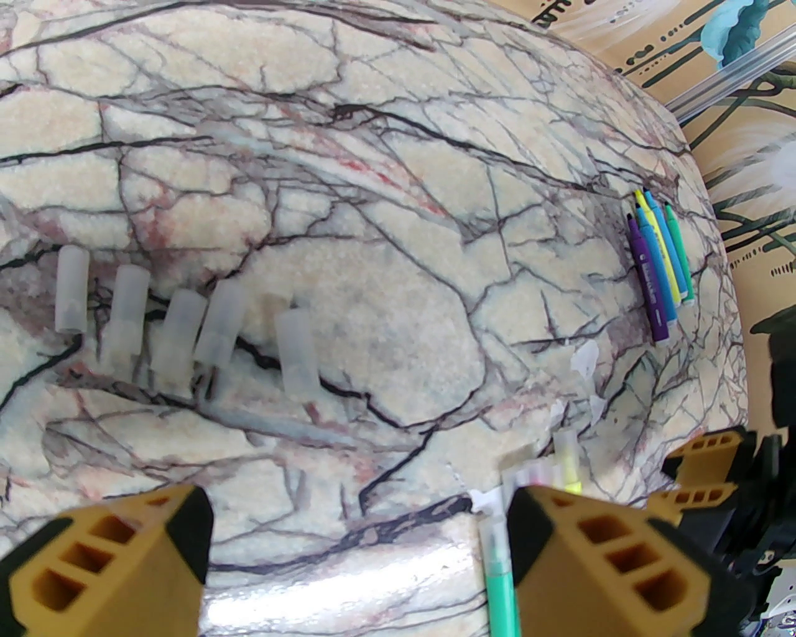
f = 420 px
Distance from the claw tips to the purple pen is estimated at 0.341 m.
